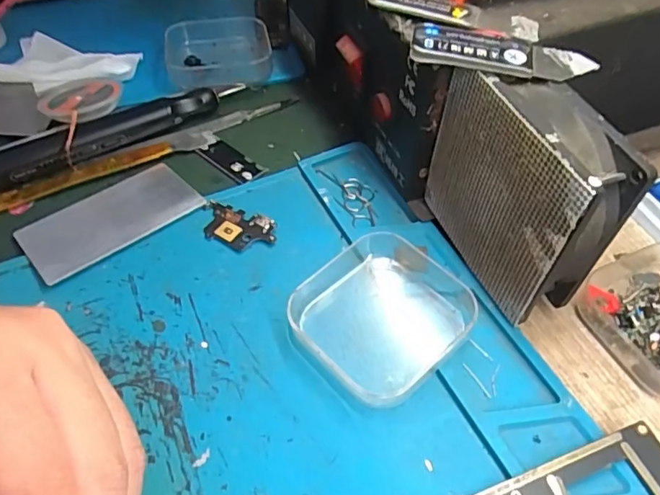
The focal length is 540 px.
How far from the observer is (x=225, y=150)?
0.303 meters

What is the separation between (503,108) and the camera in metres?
0.188

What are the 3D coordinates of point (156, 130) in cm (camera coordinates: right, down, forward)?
(-9.6, -6.5, 30.4)

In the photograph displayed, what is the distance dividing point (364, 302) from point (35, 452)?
0.445 ft

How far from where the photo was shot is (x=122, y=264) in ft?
0.828

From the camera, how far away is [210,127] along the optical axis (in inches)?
12.30

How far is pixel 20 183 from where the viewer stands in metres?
0.282

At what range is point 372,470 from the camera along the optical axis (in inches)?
7.58

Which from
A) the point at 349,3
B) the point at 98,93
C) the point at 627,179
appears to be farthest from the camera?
the point at 98,93

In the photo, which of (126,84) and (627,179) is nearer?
(627,179)

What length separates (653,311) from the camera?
21.9cm

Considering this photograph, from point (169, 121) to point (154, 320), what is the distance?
12.8 centimetres

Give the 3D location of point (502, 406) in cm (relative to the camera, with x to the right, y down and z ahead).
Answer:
(6.7, 6.2, 20.6)

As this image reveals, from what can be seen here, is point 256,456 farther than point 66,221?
No

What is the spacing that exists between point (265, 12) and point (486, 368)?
0.287 metres

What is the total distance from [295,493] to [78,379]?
8.2 cm

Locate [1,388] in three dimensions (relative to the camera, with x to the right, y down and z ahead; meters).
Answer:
(-0.085, 0.037, 0.142)

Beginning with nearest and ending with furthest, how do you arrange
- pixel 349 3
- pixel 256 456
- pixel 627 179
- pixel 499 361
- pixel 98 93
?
1. pixel 627 179
2. pixel 256 456
3. pixel 499 361
4. pixel 349 3
5. pixel 98 93

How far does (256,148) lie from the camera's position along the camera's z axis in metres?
0.308

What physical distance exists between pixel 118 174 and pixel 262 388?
0.486 feet

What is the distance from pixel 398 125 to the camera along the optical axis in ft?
0.810

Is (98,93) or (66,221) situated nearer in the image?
(66,221)

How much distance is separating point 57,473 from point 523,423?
0.156m
